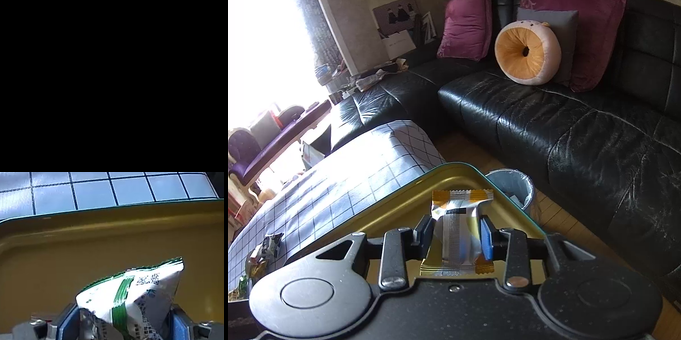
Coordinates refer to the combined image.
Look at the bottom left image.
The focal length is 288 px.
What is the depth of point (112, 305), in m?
0.120
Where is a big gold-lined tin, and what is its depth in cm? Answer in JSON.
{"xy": [50, 265], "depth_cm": 22.8}
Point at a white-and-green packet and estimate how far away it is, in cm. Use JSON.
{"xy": [135, 307], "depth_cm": 11.6}
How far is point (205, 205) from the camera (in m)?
0.267
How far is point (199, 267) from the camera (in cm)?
26.0
